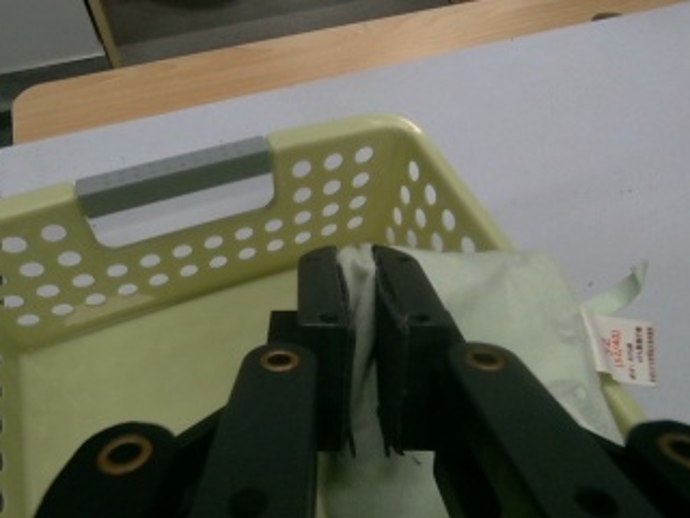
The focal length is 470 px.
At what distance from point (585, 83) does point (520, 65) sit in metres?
0.050

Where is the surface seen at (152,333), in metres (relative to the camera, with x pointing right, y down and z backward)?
(-0.096, 0.037, -0.226)

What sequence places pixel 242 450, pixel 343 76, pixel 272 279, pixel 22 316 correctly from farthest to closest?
pixel 343 76 > pixel 272 279 > pixel 22 316 > pixel 242 450

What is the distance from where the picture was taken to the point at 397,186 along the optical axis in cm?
22.9

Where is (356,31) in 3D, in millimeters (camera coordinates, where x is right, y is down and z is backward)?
(10, -209, -431)

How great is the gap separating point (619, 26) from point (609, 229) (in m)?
0.244

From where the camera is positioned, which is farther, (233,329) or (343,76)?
(343,76)

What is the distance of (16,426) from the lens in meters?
0.188

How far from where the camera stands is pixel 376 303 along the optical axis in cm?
9.6

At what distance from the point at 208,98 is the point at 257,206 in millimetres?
137

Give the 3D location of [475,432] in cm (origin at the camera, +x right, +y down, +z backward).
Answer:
(1.7, 2.3, -6.4)

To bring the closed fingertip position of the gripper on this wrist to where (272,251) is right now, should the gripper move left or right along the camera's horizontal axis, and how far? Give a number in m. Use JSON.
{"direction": "left", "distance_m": 0.038}

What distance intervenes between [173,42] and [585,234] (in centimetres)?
139.6

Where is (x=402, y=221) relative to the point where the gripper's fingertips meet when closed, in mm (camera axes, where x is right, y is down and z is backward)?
(27, -26, -120)

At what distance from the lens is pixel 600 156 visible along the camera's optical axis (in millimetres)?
333

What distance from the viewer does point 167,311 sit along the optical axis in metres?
0.233

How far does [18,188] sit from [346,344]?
0.280m

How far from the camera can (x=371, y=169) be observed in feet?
0.736

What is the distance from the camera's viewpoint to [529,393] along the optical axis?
66mm

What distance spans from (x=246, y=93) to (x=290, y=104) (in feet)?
0.180

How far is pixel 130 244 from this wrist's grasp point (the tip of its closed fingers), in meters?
0.128

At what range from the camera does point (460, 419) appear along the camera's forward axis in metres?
0.070

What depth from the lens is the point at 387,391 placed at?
88mm

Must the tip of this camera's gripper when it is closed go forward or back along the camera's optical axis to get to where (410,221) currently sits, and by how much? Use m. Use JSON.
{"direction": "forward", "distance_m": 0.113}

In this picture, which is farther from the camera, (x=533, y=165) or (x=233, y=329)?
(x=533, y=165)

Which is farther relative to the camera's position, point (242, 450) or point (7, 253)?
point (7, 253)

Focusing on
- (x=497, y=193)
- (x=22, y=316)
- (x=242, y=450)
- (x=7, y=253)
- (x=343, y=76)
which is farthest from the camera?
(x=343, y=76)
